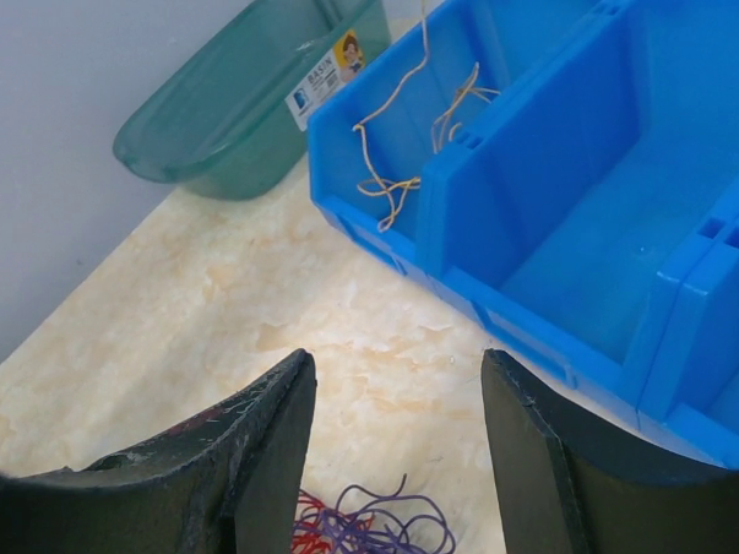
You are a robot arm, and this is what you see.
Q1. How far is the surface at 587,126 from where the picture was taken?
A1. Its depth is about 35.5 cm.

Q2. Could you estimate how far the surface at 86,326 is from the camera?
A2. It's about 59.1 cm away.

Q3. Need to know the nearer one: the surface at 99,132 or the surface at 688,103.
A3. It's the surface at 688,103.

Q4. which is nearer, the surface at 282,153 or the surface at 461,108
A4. The closer one is the surface at 461,108.

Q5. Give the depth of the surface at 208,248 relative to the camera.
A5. Roughly 57.8 cm.

